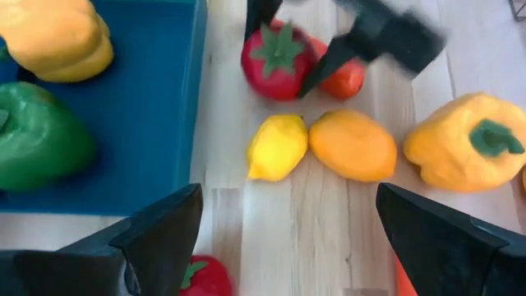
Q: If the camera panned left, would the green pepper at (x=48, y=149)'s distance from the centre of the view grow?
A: no
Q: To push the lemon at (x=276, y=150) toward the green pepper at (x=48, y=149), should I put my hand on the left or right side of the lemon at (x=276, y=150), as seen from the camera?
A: right
